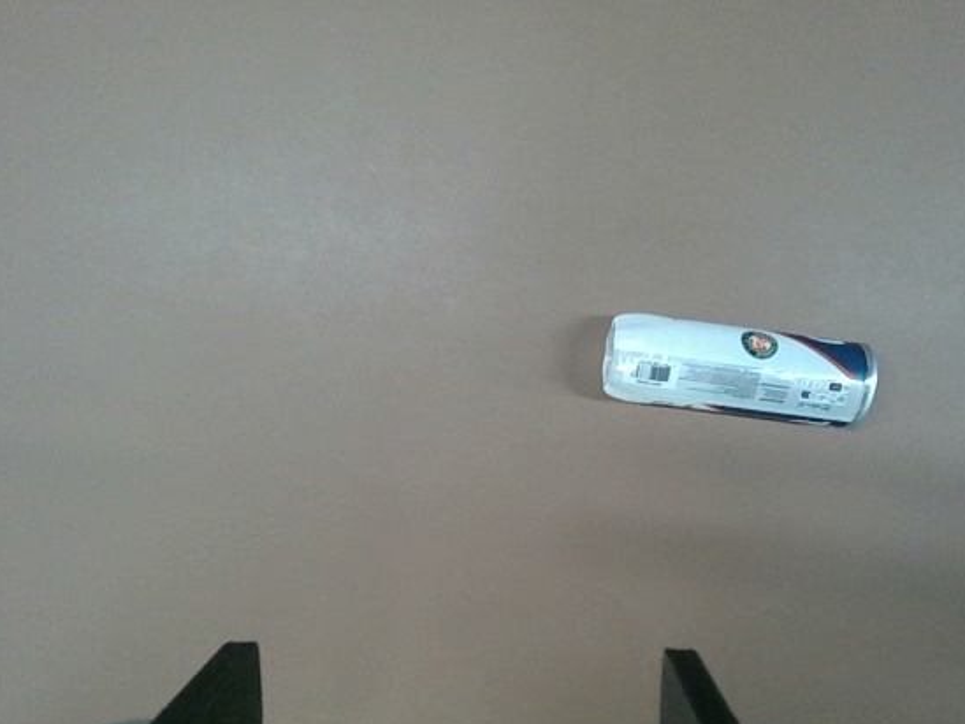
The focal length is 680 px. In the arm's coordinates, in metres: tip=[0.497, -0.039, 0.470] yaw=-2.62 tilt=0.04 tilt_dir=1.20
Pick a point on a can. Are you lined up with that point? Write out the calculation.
Can: at (740, 368)
Spot straight below the gripper: (512, 436)
Error right in the image ~ 0.188 m
Error up in the image ~ 0.064 m
Image right, in the arm's axes = (cos(yaw), sin(yaw)) = (cos(-2.62), sin(-2.62)) = (-0.867, -0.498)
Image up, in the arm's axes = (-sin(yaw), cos(yaw)) = (0.498, -0.867)
Move = error right * image right + error up * image up = 0.188 * (-0.867, -0.498) + 0.064 * (0.498, -0.867) = (-0.131, -0.149) m
Target = tip + move = (0.497, -0.039) + (-0.131, -0.149) = (0.366, -0.188) m
Length of the move = sqrt((-0.131)**2 + (-0.149)**2) = 0.198 m
Lined up (within 0.02 m)? 0.198 >= 0.02, so no
